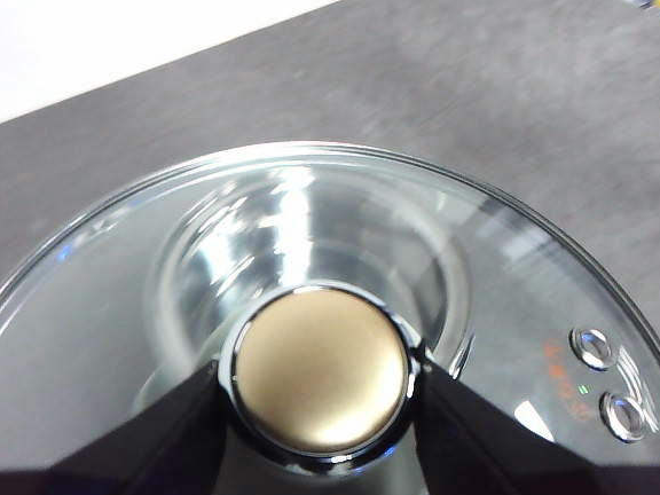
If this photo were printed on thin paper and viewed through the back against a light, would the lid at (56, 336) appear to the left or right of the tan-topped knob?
right
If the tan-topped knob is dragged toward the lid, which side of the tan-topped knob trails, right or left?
right
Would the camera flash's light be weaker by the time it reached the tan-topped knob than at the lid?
no
